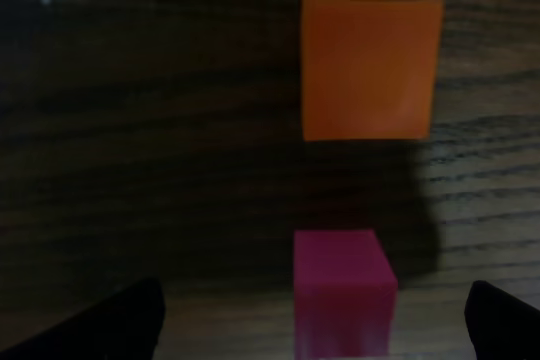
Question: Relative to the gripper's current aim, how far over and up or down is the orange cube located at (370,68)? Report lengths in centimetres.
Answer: right by 1.1 centimeters; up by 6.7 centimeters

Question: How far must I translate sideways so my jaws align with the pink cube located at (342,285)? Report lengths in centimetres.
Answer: right by 0.8 centimeters

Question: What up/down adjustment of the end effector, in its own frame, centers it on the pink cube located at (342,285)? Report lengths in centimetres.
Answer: up by 1.8 centimeters

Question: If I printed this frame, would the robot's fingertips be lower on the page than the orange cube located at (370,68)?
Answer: yes

